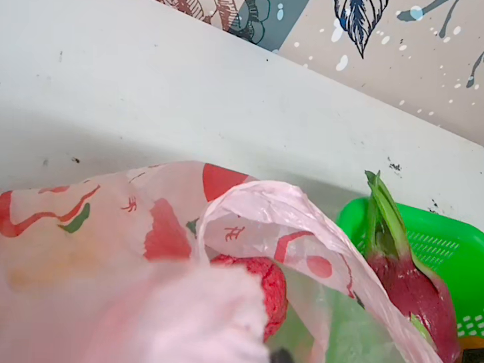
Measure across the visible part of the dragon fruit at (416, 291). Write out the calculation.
Real size ≈ 14.0 cm
Edge pixels: (368, 210), (457, 360)
Apparent size = √((457 − 368)² + (360 − 210)²) = 174 px
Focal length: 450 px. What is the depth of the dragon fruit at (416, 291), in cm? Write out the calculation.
Distance from the camera = focal length × real size ÷ apparent size = 450 × 14.0 ÷ 174 = 36.2 cm
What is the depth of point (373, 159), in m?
0.654
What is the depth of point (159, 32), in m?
0.545
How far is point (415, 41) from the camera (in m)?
0.733
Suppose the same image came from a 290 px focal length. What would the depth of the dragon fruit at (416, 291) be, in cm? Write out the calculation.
Distance from the camera = focal length × real size ÷ apparent size = 290 × 14.0 ÷ 174 = 23.3 cm
